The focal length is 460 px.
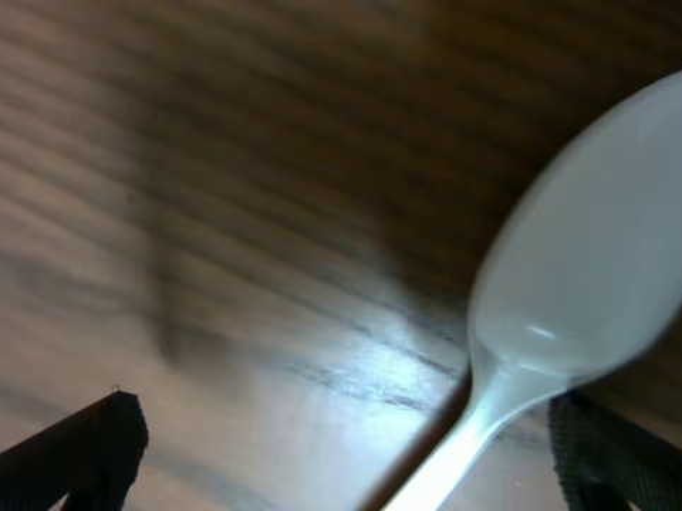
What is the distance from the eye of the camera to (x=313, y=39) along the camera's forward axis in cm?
8.0

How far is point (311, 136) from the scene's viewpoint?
0.280 feet

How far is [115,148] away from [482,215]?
73 millimetres

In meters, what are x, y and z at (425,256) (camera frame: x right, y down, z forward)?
(0.016, 0.000, 0.090)

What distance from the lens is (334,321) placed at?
0.098m

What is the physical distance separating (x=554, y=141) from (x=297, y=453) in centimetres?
8.9

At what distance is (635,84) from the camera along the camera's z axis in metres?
0.074

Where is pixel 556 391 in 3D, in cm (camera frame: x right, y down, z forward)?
(4.4, 2.8, 9.3)

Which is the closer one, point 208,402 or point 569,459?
point 569,459

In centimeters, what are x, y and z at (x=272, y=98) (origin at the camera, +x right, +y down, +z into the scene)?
(-1.3, -2.9, 8.4)

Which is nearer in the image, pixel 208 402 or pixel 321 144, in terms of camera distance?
pixel 321 144

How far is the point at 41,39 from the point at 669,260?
125 mm

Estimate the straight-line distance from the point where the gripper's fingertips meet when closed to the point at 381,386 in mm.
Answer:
12

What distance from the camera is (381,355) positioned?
99 millimetres

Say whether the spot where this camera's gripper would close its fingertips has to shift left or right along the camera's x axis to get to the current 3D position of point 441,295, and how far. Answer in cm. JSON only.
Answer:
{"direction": "right", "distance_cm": 2.0}

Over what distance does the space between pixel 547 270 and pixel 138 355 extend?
0.093 metres

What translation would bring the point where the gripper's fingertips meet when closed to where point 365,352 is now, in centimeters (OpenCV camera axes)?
(0.6, -1.3, 0.4)

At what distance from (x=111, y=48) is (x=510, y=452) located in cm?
11.7

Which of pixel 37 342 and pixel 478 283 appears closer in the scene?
pixel 478 283

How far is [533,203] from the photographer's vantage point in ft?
0.272

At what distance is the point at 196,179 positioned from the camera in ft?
0.303

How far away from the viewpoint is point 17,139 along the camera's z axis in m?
0.096

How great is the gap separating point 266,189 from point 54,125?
0.046 m

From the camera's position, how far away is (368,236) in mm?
90

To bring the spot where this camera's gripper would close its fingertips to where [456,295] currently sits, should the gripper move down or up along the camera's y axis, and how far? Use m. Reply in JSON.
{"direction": "up", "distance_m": 0.026}
